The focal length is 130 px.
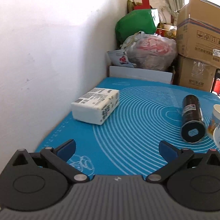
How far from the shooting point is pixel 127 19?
677 millimetres

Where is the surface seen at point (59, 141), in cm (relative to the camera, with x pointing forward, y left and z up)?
(27.0, 11.8, -7.2)

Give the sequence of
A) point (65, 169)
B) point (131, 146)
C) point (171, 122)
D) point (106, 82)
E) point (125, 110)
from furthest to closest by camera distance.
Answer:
point (106, 82) → point (125, 110) → point (171, 122) → point (131, 146) → point (65, 169)

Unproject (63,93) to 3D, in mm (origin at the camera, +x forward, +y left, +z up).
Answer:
(346, 134, 48)

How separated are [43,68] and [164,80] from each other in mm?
598

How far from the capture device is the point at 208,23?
38.1 cm

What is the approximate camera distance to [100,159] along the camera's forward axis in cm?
23.2

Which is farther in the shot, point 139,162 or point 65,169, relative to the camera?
point 139,162

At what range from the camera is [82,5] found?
1.024 ft

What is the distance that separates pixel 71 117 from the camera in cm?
35.7

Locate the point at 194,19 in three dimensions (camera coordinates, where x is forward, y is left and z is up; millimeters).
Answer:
(408, -415, 461)

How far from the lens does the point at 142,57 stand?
67.1 centimetres

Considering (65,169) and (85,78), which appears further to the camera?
(85,78)

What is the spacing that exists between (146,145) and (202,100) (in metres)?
0.438

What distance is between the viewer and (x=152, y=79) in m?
0.655

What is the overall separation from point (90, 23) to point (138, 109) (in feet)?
1.223

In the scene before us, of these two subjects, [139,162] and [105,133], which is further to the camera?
[105,133]

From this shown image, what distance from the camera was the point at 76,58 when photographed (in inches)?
14.92

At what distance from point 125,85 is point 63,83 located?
1.090ft

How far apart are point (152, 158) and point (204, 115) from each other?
30.5 centimetres

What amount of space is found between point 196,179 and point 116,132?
25.9 centimetres

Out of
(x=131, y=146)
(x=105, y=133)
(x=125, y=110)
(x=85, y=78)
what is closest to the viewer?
(x=131, y=146)

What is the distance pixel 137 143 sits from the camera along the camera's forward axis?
10.64 inches
